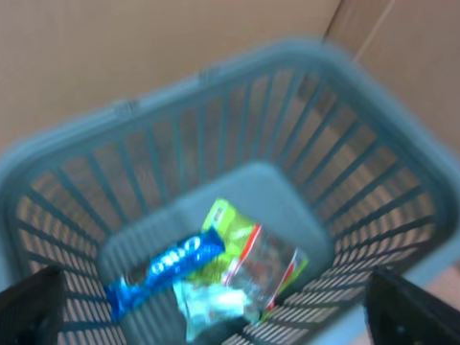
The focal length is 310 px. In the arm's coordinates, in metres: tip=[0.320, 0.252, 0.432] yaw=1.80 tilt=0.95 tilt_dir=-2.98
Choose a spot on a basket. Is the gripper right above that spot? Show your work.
Basket: pixel (278, 133)
Spot straight below the gripper: (183, 326)
Error right in the picture ≈ 0.141 m
Error up in the picture ≈ 0.287 m
Picture right, in the arm's axes = (cos(yaw), sin(yaw)) = (cos(1.80), sin(1.80)) = (-0.227, 0.974)
Picture up, in the arm's axes = (-sin(yaw), cos(yaw)) = (-0.974, -0.227)
Move = error right × picture right + error up × picture up = 0.141 × (-0.227, 0.974) + 0.287 × (-0.974, -0.227) = (-0.312, 0.072) m
New position = tip + move = (0.320, 0.252) + (-0.312, 0.072) = (0.008, 0.324) m
Length of the move = √((-0.312)² + 0.072²) = 0.320 m
Lined up (within 0.02 m)? 0.320 ≥ 0.02, so no
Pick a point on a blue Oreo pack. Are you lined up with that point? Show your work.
Blue Oreo pack: pixel (193, 253)
Spot straight below the gripper: (183, 326)
Error right in the picture ≈ 0.009 m
Error up in the picture ≈ 0.101 m
Picture right, in the arm's axes = (cos(yaw), sin(yaw)) = (cos(1.80), sin(1.80)) = (-0.227, 0.974)
Picture up, in the arm's axes = (-sin(yaw), cos(yaw)) = (-0.974, -0.227)
Move = error right × picture right + error up × picture up = 0.009 × (-0.227, 0.974) + 0.101 × (-0.974, -0.227) = (-0.100, -0.014) m
New position = tip + move = (0.320, 0.252) + (-0.100, -0.014) = (0.220, 0.238) m
Length of the move = √((-0.100)² + (-0.014)²) = 0.101 m
Lined up (within 0.02 m)? 0.101 ≥ 0.02, so no
